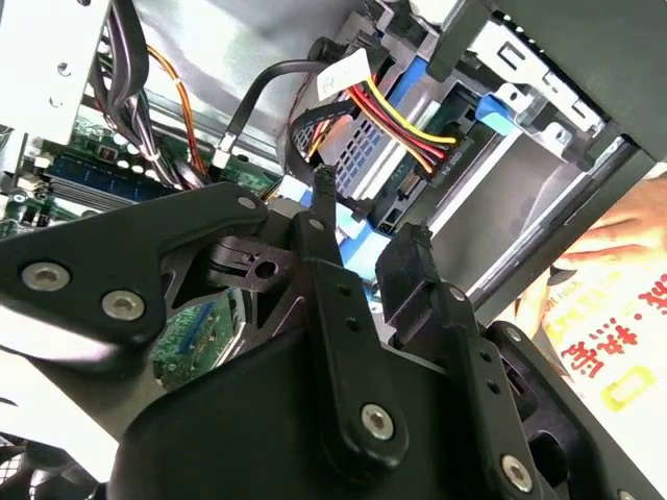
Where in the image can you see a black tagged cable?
(262,84)

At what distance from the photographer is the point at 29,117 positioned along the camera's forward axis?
120 millimetres

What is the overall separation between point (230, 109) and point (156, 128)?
0.052 metres

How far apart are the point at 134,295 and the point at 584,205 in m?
0.198

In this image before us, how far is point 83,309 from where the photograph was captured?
0.061 m

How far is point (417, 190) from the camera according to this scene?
0.188 m

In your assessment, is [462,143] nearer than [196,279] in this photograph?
No

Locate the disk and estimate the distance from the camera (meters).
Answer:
(409,82), 0.196 meters

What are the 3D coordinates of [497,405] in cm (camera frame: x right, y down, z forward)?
(3.2, 3.0, 7.9)

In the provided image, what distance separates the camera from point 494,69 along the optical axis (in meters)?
0.143

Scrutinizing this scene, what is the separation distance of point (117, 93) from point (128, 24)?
0.121 feet

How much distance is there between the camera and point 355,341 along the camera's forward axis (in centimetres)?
7.8

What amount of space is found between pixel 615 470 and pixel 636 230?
0.399 m

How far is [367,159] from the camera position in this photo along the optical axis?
0.199 metres

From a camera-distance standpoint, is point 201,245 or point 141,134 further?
point 141,134

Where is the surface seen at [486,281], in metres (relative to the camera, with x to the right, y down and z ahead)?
(0.082, 0.018, 0.219)

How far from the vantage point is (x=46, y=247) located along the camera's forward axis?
0.220ft

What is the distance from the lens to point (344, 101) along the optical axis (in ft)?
0.671

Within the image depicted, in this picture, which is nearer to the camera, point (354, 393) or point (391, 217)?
point (354, 393)
